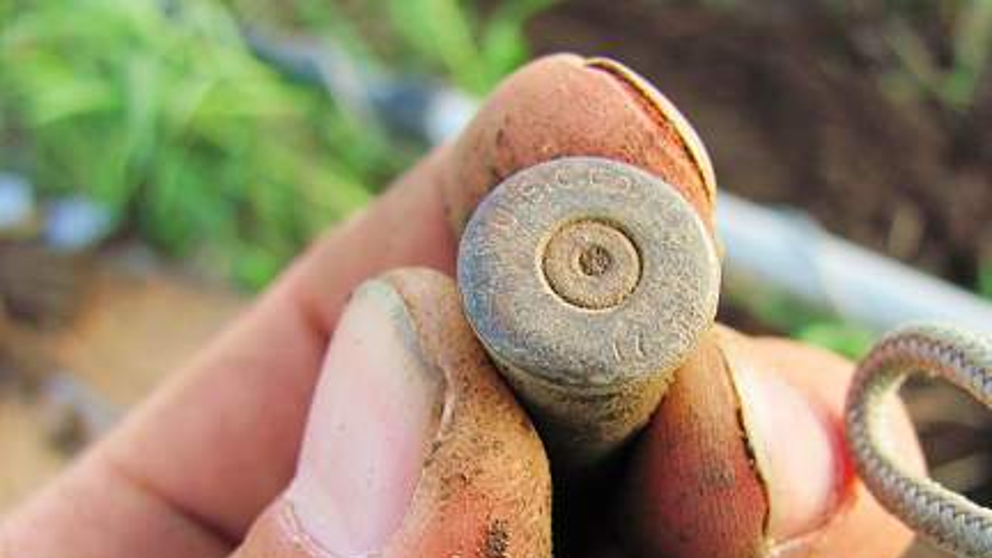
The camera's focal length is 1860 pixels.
depth of the spot at <855, 527>
No need to be exact. Tell me briefly. Approximately 12cm.
At what distance from the camera does the corroded metal casing at <589, 297> appear? No need to be exact. Tell me briefly. About 10cm from the camera.
What's the depth to the spot at <501, 458>? No need to be exact. Tell me briefly. Approximately 10cm.
Depth of the spot at <713, 538> from the viewer? No need to be exact. Tell me briefly. Close to 12cm.
Report the depth value at the spot at <660, 129>. No need to be exact. Answer in a sentence. It's about 11cm away.
